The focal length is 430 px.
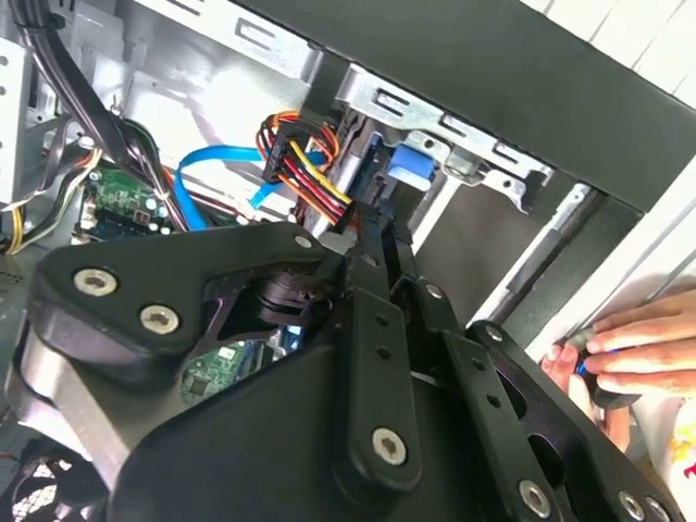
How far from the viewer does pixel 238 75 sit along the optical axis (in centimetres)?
29.2

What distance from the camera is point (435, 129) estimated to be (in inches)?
5.75

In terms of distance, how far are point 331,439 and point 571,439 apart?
0.058m

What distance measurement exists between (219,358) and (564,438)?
0.353 m

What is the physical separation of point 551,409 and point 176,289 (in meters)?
0.085

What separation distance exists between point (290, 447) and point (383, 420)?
0.048 ft

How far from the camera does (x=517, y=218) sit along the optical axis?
0.206 metres

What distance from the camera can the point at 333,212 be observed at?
0.167m

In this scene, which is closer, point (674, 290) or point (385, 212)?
point (385, 212)

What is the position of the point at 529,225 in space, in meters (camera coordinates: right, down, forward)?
(0.078, -0.014, 0.184)

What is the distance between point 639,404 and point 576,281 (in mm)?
612

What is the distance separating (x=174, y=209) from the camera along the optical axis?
0.263 m

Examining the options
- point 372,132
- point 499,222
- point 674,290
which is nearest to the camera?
point 372,132

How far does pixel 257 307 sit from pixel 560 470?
7.8cm

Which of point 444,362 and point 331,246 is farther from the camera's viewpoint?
point 331,246

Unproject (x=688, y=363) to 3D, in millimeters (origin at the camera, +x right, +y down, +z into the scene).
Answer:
(273, 83, 339)

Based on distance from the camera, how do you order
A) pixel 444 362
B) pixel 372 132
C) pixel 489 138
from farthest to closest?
pixel 372 132 → pixel 489 138 → pixel 444 362

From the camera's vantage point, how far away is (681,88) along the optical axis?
30.4cm

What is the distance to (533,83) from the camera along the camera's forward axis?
13.6 centimetres

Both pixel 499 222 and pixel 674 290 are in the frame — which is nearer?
pixel 499 222

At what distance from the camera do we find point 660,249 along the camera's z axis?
0.370 metres

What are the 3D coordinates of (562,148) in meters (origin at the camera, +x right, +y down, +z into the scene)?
(0.074, -0.038, 0.146)

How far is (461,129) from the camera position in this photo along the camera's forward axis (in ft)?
0.479
